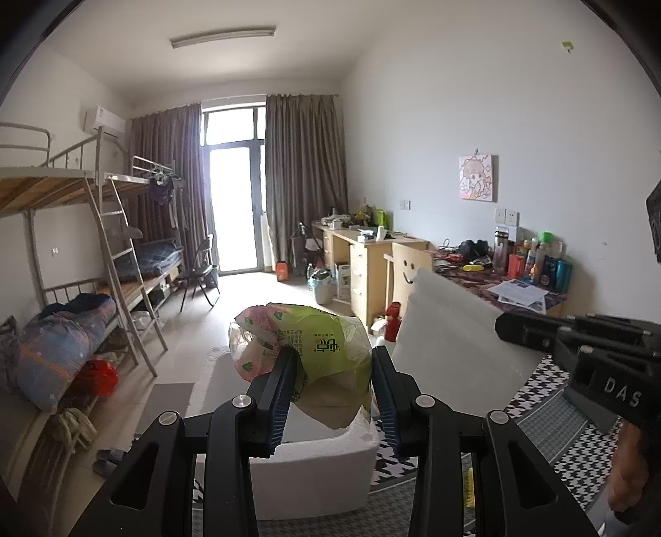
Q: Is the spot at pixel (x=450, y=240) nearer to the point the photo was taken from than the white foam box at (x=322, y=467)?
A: no
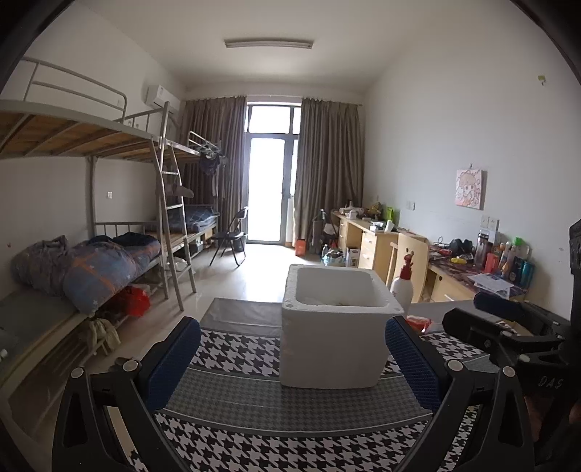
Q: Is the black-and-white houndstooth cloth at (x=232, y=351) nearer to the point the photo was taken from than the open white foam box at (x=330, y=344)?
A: no
